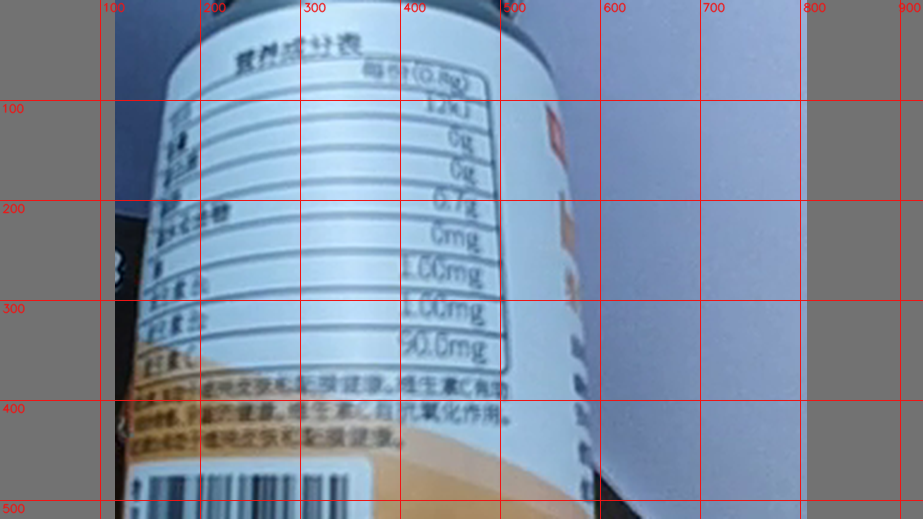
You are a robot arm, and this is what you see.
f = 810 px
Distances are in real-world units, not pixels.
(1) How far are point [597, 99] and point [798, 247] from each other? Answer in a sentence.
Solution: The distance is about 273 millimeters.
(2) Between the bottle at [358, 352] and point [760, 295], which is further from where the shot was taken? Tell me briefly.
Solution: Point [760, 295].
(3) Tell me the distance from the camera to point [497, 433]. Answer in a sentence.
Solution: It's about 70 millimeters away.
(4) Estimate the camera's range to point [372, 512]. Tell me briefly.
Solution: Around 64 millimeters.
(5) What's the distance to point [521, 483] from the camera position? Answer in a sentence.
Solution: I'd say 70 millimeters.
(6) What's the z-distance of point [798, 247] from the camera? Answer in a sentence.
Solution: I'd estimate 655 millimeters.
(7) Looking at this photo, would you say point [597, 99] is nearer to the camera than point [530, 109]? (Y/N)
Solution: N.
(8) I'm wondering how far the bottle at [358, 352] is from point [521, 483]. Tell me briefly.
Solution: About 19 millimeters apart.
